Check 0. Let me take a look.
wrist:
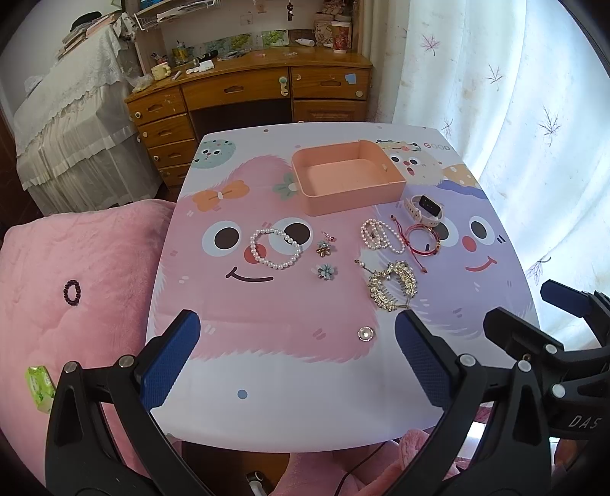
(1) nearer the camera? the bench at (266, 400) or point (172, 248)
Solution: the bench at (266, 400)
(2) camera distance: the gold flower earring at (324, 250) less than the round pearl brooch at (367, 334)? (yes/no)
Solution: no
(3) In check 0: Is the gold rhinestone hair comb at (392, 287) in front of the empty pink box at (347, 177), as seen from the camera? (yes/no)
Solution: yes
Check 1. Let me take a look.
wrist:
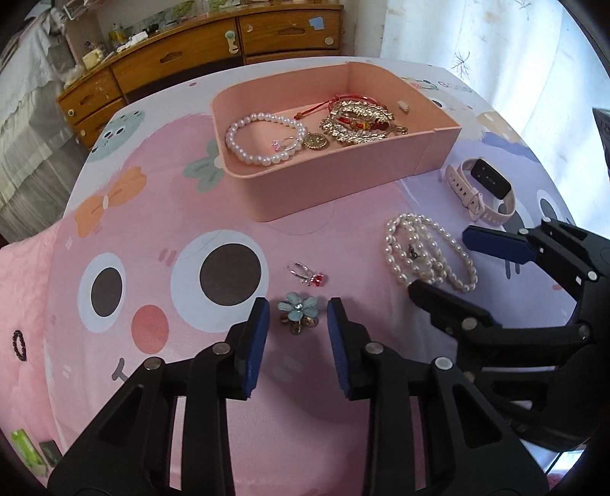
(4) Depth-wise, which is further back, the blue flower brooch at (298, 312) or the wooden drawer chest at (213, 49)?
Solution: the wooden drawer chest
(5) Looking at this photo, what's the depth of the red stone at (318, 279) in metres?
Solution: 0.134 meters
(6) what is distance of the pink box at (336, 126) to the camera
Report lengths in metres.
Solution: 0.188 meters
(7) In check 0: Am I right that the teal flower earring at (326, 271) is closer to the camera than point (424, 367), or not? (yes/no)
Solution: no
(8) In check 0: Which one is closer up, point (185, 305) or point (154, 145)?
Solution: point (185, 305)
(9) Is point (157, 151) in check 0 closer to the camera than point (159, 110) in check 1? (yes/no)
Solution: no
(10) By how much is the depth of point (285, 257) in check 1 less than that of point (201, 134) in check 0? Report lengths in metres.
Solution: 0.909 meters
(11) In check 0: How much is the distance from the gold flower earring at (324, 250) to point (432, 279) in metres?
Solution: 0.174 meters
